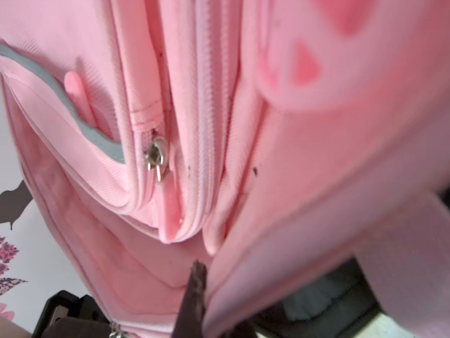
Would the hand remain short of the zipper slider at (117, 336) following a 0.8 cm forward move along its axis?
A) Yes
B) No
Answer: A)
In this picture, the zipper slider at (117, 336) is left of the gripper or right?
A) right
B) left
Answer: B)
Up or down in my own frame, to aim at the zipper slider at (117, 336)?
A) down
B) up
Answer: A)
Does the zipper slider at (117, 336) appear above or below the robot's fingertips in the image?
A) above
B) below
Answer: B)
